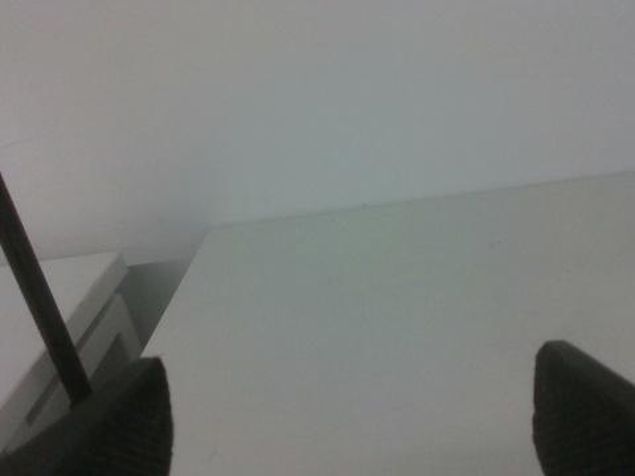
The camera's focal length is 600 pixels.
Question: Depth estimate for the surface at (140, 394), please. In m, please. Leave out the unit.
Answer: 0.104

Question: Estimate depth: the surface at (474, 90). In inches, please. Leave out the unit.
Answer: 23.0

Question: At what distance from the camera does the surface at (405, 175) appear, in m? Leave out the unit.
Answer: 0.630

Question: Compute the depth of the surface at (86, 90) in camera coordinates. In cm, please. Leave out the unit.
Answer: 61.4

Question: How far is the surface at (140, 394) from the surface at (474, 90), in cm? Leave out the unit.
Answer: 54.3

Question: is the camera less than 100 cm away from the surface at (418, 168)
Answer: Yep

